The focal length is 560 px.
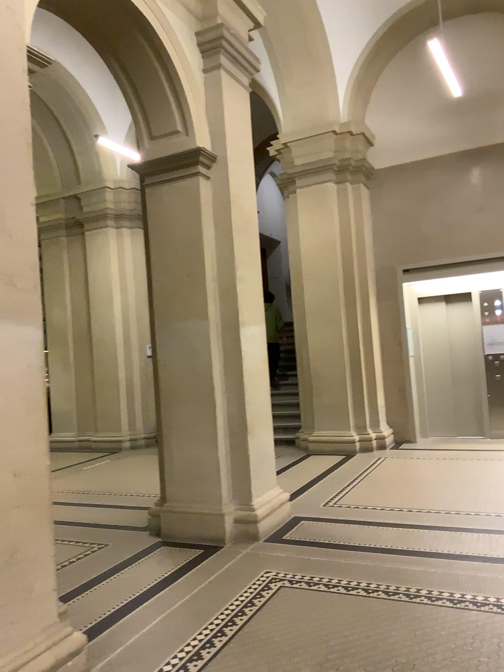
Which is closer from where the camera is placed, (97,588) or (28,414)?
(28,414)

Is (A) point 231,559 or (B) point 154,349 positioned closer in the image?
(A) point 231,559

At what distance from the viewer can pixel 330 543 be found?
13.8 feet

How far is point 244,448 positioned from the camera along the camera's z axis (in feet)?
15.5

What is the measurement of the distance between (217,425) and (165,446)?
49 cm

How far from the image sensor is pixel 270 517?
4.82 m

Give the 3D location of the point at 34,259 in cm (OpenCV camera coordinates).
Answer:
(-103, -33, 266)

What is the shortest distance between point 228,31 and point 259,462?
3713 millimetres

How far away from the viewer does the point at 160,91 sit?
4.53m

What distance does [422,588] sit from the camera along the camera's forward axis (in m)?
3.36

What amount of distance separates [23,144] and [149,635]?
104 inches

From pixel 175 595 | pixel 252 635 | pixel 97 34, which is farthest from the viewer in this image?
pixel 97 34

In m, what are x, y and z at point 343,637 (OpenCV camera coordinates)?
(0.48, 1.59, 2.86)

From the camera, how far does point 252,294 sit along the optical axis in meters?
4.98

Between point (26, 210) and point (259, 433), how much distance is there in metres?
2.83

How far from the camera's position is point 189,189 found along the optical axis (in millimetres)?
4688

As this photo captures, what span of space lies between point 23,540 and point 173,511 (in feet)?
7.31

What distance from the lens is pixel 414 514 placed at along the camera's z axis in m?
4.63

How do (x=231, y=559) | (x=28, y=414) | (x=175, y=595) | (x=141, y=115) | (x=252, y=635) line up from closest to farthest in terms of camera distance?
(x=28, y=414), (x=252, y=635), (x=175, y=595), (x=231, y=559), (x=141, y=115)

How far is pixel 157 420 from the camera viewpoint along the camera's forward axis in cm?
468

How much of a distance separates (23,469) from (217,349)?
234 cm

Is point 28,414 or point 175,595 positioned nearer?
point 28,414

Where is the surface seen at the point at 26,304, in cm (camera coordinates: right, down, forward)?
(-106, -11, 263)
